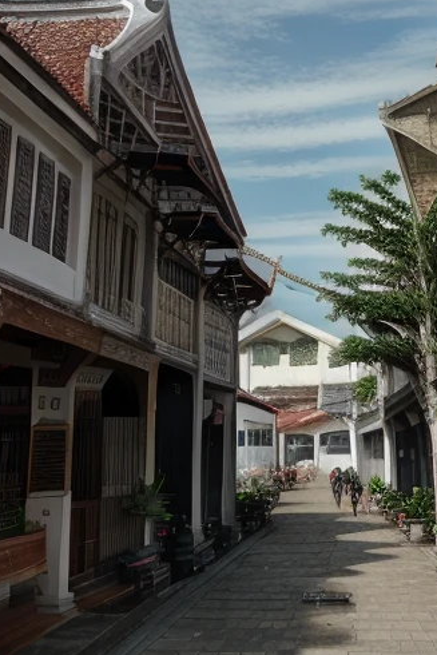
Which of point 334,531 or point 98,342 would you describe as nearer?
point 98,342

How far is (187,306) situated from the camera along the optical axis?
715 inches

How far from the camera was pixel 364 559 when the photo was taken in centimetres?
1869

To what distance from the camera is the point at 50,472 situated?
11.0m

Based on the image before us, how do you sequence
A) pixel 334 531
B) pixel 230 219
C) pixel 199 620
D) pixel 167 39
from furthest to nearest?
pixel 334 531
pixel 230 219
pixel 167 39
pixel 199 620

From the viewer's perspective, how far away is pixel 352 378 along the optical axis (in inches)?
2042

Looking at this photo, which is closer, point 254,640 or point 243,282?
point 254,640

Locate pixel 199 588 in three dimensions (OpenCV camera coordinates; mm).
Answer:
(-329, 4716, 15112)

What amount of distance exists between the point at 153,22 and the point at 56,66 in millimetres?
2456

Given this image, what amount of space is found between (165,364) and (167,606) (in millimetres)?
4594

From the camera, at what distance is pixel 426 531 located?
21.2 m

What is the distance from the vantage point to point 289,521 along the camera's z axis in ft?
93.8

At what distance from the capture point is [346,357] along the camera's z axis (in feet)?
77.3

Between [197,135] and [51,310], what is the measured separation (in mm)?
10677

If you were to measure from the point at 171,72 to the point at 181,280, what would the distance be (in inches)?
163

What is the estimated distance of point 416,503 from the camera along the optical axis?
22.8 m

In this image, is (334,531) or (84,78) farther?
(334,531)

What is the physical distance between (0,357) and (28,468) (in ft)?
4.77

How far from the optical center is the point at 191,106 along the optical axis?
18.3 m

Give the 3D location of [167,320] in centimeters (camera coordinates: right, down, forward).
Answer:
(-98, -13, 1653)

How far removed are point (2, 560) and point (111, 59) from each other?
7.84 meters

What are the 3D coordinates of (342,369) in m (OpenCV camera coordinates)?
(7.91, 2.71, 53.36)

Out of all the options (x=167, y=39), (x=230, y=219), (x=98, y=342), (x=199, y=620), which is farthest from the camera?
(x=230, y=219)
